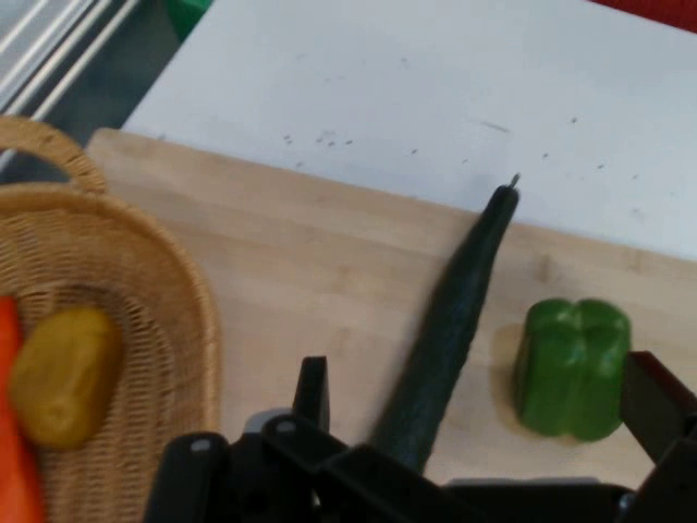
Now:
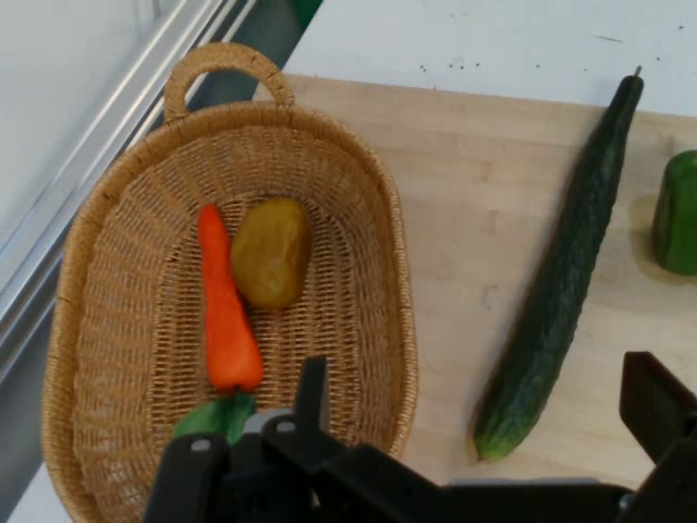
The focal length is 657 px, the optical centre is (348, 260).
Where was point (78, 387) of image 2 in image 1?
out of view
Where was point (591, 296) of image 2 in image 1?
[439, 447]
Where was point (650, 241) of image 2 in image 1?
[511, 382]
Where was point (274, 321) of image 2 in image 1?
[69, 455]
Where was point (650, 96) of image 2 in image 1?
[530, 203]
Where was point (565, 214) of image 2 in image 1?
[418, 347]
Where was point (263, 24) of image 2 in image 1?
[126, 50]
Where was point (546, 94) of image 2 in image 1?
[420, 186]
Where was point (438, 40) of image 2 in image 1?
[310, 107]
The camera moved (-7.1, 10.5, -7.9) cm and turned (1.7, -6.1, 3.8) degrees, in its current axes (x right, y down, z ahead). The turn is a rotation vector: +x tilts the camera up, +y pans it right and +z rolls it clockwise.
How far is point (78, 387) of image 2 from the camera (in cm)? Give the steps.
In image 1: out of view, so can't triangulate
Depth by eye ≈ 48.7 cm
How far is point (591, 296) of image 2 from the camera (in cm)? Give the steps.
In image 1: (439, 447)
Lens distortion: small
With the camera's turn undone = (439, 447) rotated by (-1.7, 6.1, -3.8) degrees = (526, 464)
Disparity in y = 464 − 296 = 168 px
Pixels from centre = 464 − 260 = 204 px
Depth = (focal length × move down − pixels from centre × move ahead) ÷ disparity = (657 × 10.5 − 204 × (-7.9)) ÷ 168 = (6898.5 − (-1611.6)) ÷ 168 = 8510.1 ÷ 168 = 50.7 cm
